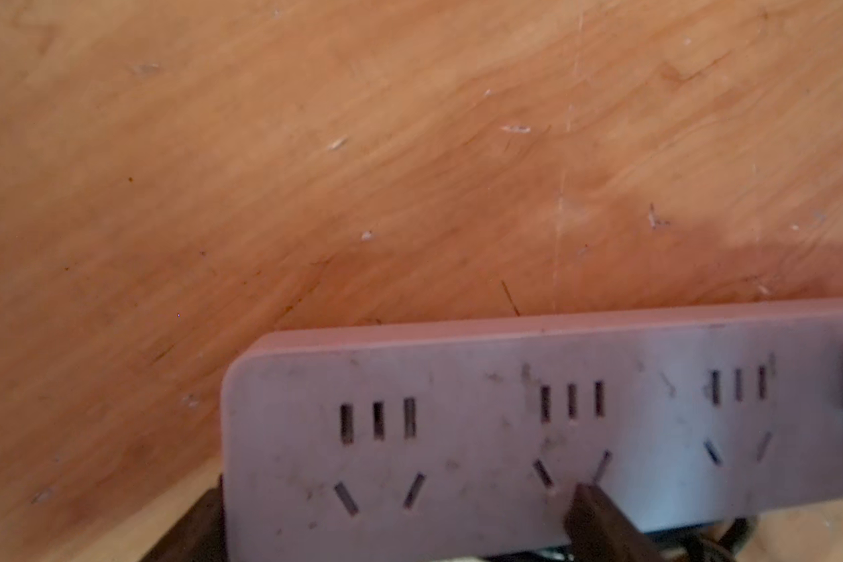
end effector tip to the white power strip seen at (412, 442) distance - 19 millimeters
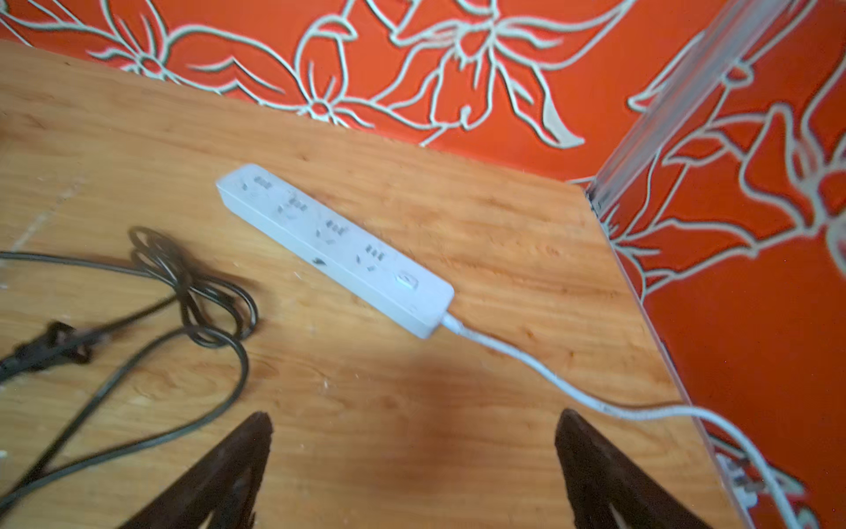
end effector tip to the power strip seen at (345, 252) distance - 178 millimeters
